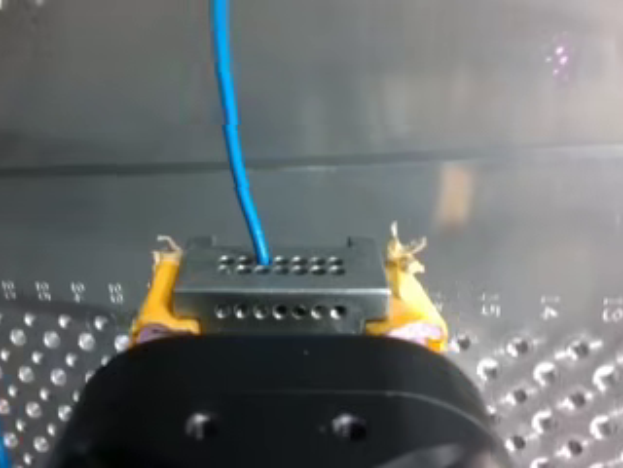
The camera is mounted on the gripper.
### Give me the range from the camera to the point at (551, 36). Measure in millimetres.
I'd say 192 mm.

### Give me the range from the camera to the point at (612, 357). Measure in millimetres.
I'd say 215 mm.

### Give me the range from the camera to the point at (446, 71). Measure in millimetres.
I'd say 203 mm.

### Give me the range from the camera to the point at (485, 213). Measure in millimetres.
I'd say 212 mm.

### Give me the range from the camera to the point at (509, 168). Measure in millimetres.
I'd say 207 mm.

